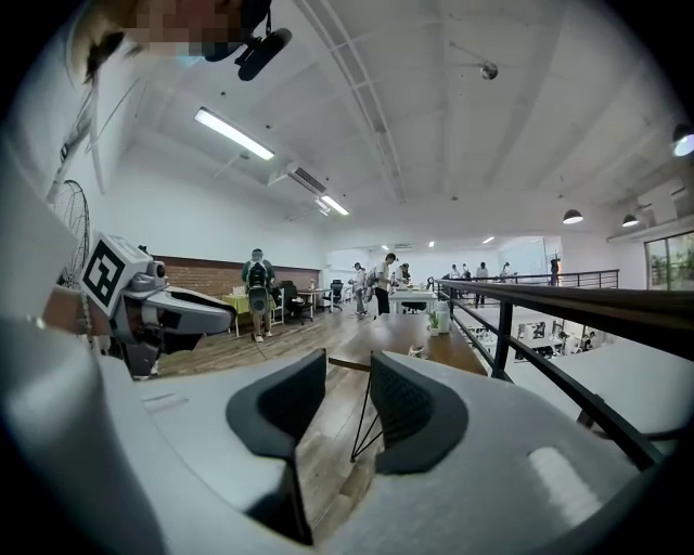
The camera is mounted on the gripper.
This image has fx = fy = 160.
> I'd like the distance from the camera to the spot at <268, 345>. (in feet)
I'd estimate 7.5 ft.
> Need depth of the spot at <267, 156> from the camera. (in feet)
About 6.3 ft.
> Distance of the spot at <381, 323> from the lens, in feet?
Close to 3.7 ft.
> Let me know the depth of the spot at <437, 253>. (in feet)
Maybe 17.1 ft.
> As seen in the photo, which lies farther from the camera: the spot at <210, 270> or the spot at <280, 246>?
The spot at <280, 246> is deeper.
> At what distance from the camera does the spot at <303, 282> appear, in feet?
Close to 15.5 ft.
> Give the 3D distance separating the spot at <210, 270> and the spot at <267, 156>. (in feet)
7.2 ft
